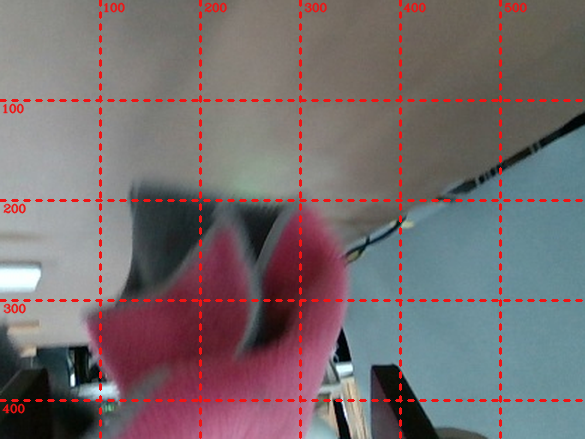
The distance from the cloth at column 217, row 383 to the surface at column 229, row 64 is 39.2cm.
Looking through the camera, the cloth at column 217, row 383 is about 15.6cm away.
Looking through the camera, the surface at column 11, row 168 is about 59.2cm away.
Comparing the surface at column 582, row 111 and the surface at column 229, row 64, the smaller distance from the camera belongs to the surface at column 229, row 64.
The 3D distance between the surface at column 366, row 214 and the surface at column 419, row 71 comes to 40.7cm.
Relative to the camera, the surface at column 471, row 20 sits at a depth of 50.7cm.
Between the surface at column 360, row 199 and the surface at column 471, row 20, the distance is 40.7cm.
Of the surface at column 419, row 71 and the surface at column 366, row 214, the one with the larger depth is the surface at column 366, row 214.
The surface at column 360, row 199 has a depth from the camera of 88.0cm.
